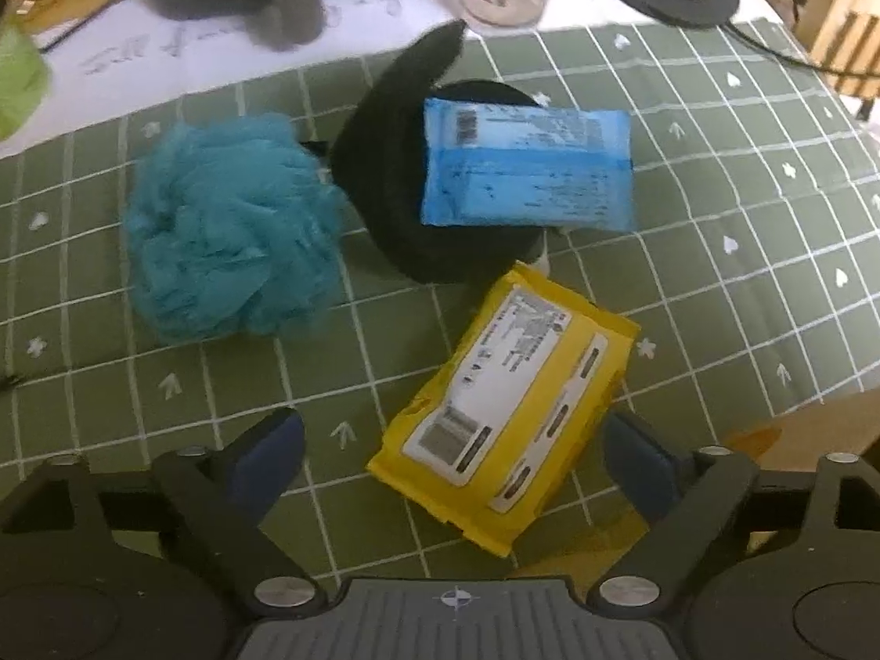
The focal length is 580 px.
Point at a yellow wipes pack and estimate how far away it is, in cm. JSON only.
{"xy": [508, 406], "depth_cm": 28.5}
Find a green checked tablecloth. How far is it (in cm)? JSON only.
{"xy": [735, 250], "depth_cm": 38.2}
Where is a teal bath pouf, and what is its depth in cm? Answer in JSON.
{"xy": [234, 234], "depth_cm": 25.6}
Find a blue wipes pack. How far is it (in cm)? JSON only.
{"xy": [528, 164], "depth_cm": 33.4}
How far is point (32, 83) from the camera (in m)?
0.350
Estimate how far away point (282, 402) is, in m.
0.314
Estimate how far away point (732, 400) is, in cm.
34.0
